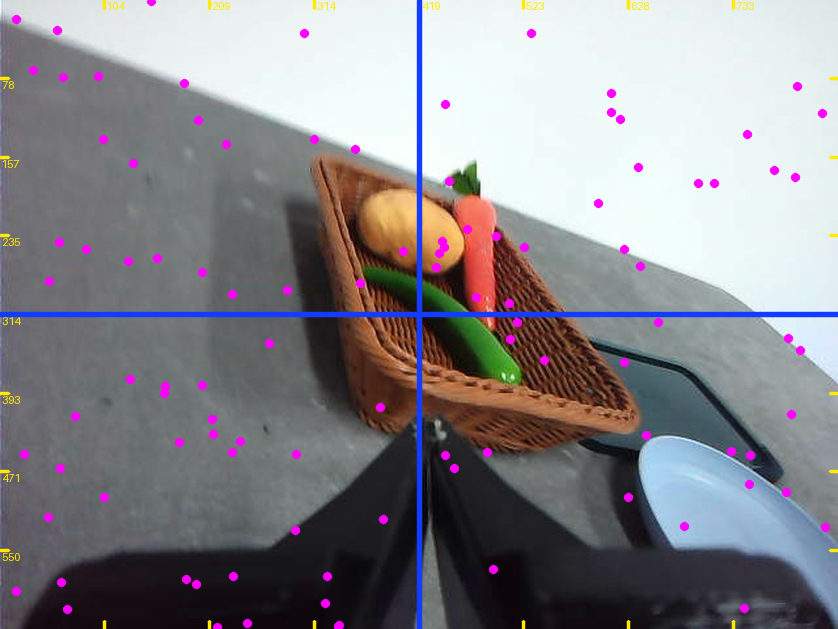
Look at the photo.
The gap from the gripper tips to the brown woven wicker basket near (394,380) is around 159 mm.
